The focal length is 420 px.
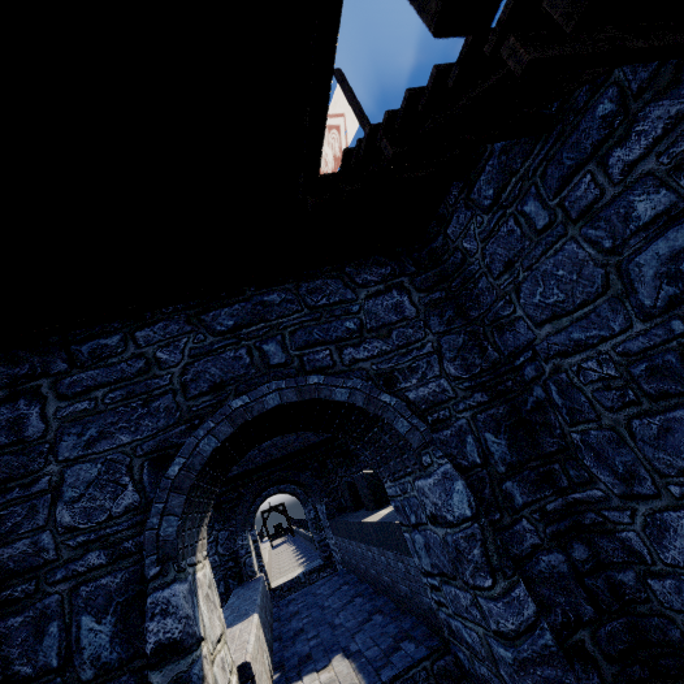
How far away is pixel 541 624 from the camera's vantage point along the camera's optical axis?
445 centimetres

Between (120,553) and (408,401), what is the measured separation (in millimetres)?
3518

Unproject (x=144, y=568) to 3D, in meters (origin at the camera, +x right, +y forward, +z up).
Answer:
(-1.94, 4.36, -2.23)

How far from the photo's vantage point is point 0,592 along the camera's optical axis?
13.3ft

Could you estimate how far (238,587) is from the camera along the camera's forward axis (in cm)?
1411

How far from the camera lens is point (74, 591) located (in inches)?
167

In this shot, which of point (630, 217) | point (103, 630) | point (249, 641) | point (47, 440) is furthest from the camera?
point (249, 641)

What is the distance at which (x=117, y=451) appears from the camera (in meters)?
4.72

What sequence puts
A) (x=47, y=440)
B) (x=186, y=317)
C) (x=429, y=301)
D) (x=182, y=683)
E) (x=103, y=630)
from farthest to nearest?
(x=429, y=301), (x=186, y=317), (x=47, y=440), (x=103, y=630), (x=182, y=683)

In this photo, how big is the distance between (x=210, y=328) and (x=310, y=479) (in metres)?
12.1

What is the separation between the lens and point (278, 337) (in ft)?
18.0

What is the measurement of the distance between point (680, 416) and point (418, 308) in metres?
3.25

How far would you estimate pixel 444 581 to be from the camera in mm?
5602

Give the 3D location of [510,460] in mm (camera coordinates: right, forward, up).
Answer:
(2157, 5324, -1498)

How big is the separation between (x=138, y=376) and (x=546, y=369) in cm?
482

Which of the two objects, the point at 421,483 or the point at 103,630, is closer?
the point at 103,630

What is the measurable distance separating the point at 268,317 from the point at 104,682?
3885 millimetres

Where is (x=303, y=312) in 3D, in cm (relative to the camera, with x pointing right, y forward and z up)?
(-51, 567, 42)

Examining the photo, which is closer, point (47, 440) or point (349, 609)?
point (47, 440)

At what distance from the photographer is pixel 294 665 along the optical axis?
8.24 m

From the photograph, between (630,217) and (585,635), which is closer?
(630,217)

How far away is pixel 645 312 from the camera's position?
11.5 feet

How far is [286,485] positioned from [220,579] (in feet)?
29.5
